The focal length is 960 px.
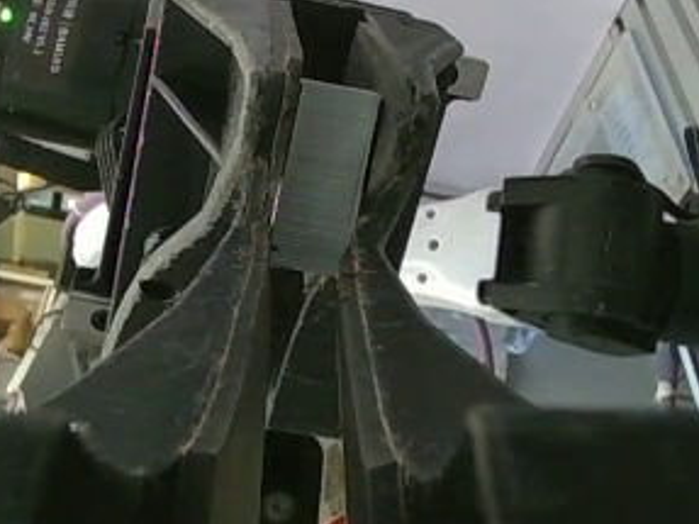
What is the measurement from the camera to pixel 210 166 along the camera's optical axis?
20.6cm

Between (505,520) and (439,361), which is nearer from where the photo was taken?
(505,520)

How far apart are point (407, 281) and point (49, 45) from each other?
0.260 metres

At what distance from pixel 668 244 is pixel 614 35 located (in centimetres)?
33.3

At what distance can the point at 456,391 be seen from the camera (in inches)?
3.35

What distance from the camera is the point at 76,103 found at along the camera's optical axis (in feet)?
0.911

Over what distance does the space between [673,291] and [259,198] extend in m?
0.362

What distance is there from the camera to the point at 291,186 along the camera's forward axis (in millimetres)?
149

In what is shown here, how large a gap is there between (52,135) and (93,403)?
22.1 cm

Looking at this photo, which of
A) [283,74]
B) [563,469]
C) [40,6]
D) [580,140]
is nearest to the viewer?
[563,469]

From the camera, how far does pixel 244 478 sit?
3.70 inches

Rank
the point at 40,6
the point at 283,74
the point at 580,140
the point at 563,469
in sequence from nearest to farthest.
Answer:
the point at 563,469
the point at 283,74
the point at 40,6
the point at 580,140

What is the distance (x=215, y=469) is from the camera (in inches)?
2.65

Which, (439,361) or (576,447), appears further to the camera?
(439,361)

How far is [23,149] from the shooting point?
0.295 meters

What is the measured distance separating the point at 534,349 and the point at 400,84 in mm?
672

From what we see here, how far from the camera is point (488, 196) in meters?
0.482

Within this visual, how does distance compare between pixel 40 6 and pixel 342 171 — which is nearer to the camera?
pixel 342 171

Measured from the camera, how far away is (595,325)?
1.499 ft

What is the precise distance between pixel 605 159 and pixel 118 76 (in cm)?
27.8

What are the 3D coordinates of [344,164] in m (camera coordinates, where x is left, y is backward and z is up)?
(0.001, -0.148, 0.015)

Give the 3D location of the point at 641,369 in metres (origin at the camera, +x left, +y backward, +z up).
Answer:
(-0.187, -0.629, -0.067)

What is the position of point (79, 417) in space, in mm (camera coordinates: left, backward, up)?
(21, -76, -12)
